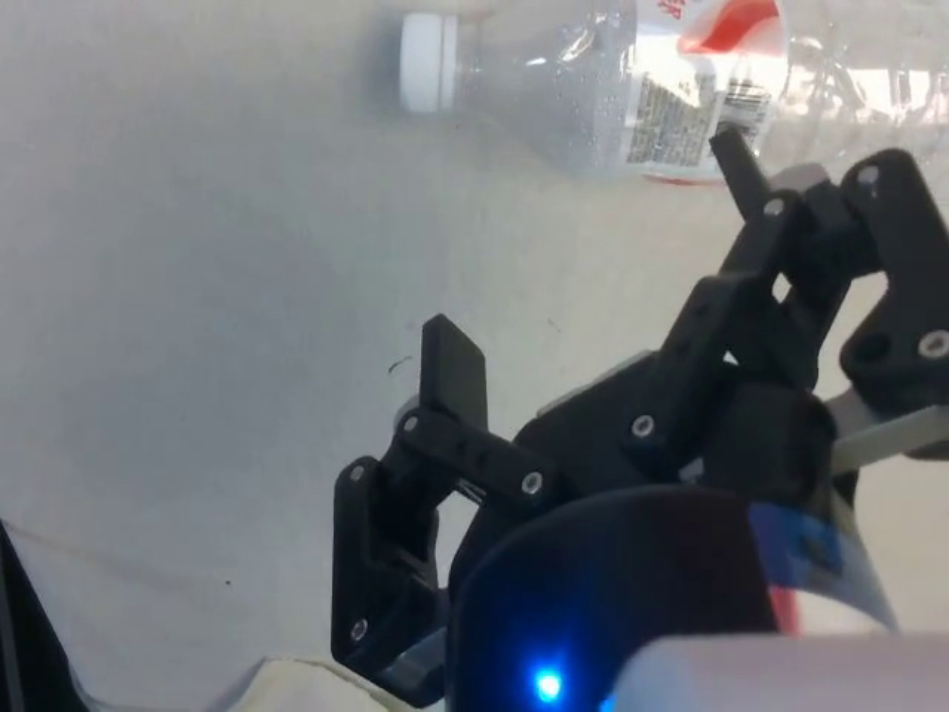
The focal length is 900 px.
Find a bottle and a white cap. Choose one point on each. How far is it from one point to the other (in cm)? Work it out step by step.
Bottle: pixel (617, 88), depth: about 28.6 cm
White cap: pixel (430, 36), depth: about 29.7 cm
Offset across the image: about 6.3 cm
Depth offset = 29.7 - 28.6 = 1.1 cm
Distance = sqrt(offset across the image^2 + depth offset^2) = sqrt(6.3^2 + 1.1^2) = 6.4 cm
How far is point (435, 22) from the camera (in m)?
0.299
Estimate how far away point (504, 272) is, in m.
0.406
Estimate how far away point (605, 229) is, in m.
0.392
